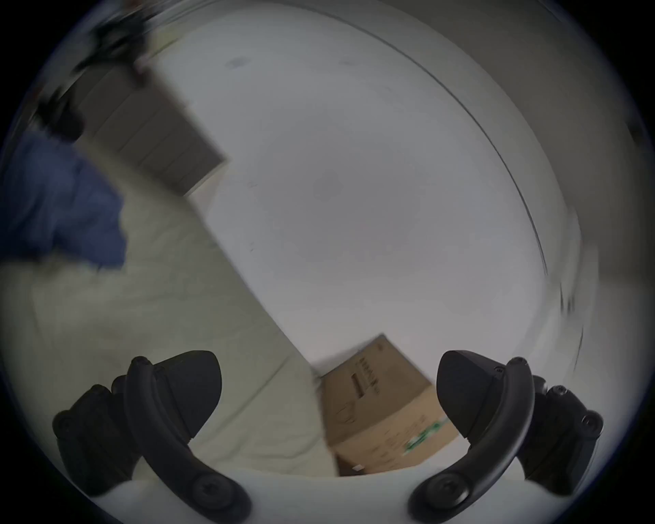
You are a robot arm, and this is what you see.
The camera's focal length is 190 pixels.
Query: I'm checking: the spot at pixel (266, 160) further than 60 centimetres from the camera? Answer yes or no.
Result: yes
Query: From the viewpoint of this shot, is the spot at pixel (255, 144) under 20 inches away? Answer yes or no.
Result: no
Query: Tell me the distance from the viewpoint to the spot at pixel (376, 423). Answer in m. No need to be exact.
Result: 0.55
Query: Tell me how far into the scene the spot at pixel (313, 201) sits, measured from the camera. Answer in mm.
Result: 1134
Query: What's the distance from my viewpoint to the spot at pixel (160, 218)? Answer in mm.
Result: 510
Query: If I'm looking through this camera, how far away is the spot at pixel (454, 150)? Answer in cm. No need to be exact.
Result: 128
